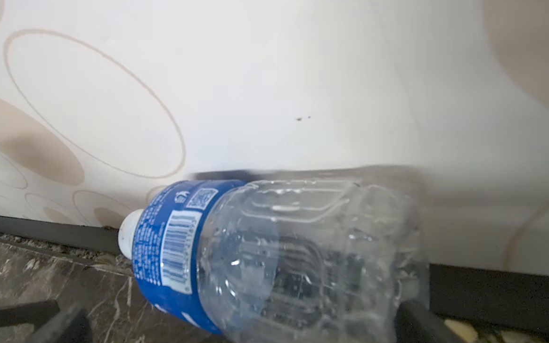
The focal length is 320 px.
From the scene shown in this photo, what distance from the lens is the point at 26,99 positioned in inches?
6.66

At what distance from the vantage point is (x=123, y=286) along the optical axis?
0.221m

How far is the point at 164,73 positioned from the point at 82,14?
3.5 centimetres

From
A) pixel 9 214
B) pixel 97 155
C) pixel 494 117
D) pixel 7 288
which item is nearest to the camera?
pixel 494 117

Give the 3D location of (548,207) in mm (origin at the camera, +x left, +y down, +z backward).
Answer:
(-92, 10, -120)

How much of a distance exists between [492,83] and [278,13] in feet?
0.200

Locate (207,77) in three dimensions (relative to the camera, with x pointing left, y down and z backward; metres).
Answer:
(0.026, -0.034, -0.117)

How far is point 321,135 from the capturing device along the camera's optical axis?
12.6 cm

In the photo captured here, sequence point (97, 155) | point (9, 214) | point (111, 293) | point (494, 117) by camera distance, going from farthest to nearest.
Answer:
point (9, 214), point (111, 293), point (97, 155), point (494, 117)

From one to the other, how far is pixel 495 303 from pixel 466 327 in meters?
0.015

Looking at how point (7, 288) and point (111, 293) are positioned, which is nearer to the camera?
point (111, 293)

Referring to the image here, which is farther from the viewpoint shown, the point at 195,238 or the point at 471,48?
the point at 195,238

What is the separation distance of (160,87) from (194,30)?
38 millimetres

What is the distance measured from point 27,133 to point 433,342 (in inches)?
10.01

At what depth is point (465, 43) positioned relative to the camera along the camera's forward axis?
83mm

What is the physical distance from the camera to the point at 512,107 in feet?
0.311

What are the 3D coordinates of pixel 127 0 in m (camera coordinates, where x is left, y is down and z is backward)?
(0.050, -0.054, -0.097)

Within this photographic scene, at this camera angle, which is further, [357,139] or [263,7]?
[357,139]

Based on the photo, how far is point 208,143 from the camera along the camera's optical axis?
153mm

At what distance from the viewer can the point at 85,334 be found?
0.088 meters

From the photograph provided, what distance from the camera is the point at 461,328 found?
0.144 metres

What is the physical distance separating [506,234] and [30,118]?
25.6 centimetres

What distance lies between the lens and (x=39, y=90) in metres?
0.158
